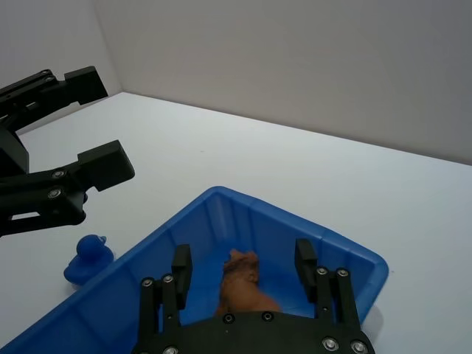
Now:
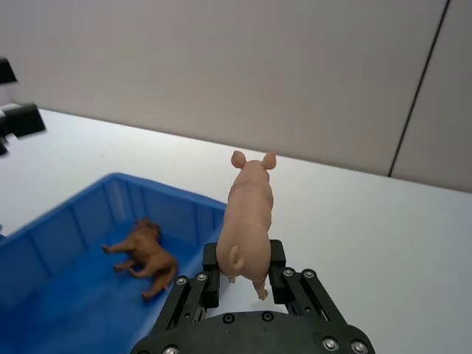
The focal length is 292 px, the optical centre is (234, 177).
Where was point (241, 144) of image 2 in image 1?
[364, 137]
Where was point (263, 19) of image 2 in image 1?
out of view
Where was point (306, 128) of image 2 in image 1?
[470, 120]
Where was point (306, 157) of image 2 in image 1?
[462, 159]
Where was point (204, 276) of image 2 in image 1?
on the gripper
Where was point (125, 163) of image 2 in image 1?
[226, 160]
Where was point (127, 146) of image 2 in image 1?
[228, 138]
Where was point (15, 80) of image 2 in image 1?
[104, 90]
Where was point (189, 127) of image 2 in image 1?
[298, 115]
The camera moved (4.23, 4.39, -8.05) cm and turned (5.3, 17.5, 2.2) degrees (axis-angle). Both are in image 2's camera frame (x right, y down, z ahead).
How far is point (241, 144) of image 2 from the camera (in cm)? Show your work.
In image 1: (364, 137)
Lens distortion: small
Without the rotation = (364, 137) rotated by (-5.3, -17.5, -2.2) degrees = (266, 164)
Disparity in x = 266 − 241 = 25 px
Pixels from centre = 266 − 234 = 32 px
Depth = (focal length × move right − pixels from centre × move ahead) ÷ disparity = (292 × 4.23 − 32 × (-8.05)) ÷ 25 = (1235.16 − (-257.6)) ÷ 25 = 1492.76 ÷ 25 = 59.7 cm
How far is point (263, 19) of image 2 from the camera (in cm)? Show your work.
In image 1: out of view, so can't triangulate
Depth ≈ 46.4 cm
